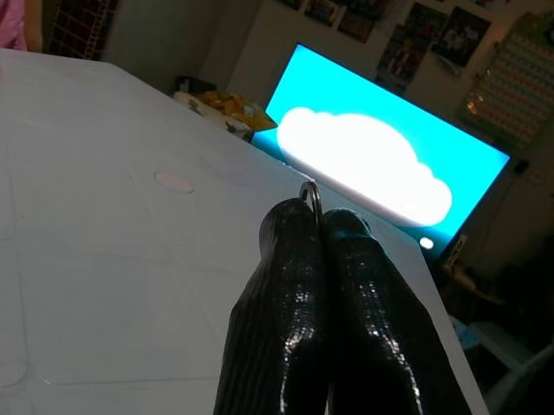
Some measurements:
### Next, the distance between the spot at pixel (x=126, y=380) and the thin metal hook at (x=309, y=189). Answer in cm.
15.2 centimeters.

### Camera distance of the spot at pixel (x=126, y=380)? Answer in cm.
20.2 centimeters.

### Does the thin metal hook at (x=309, y=189) lie farther from the camera than the spot at pixel (x=19, y=244)?
No.

### Estimate the distance between the camera and the spot at pixel (x=42, y=216). Answer in cm.
28.7 centimeters.

### Camera-to-spot at pixel (x=173, y=106) range? Answer in cm.
80.5 centimeters.

### Find the depth of the spot at pixel (x=124, y=300). Answer in cm.
25.1 centimeters.

